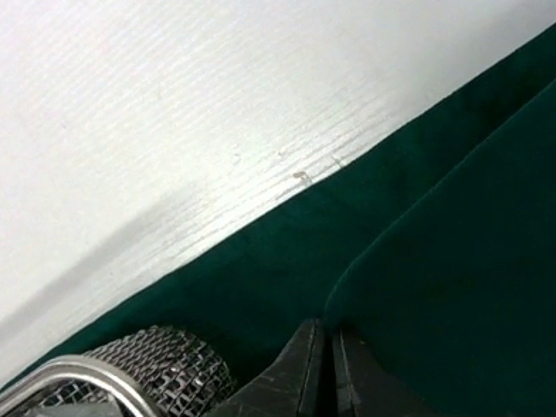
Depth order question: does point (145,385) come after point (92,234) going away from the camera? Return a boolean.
false
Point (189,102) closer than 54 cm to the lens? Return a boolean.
true
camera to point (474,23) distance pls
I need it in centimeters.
19.0 cm
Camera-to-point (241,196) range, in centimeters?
21.7 cm
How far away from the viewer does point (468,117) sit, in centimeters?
19.1 cm
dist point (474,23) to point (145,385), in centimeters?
16.1 cm
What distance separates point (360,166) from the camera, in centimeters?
20.1 cm
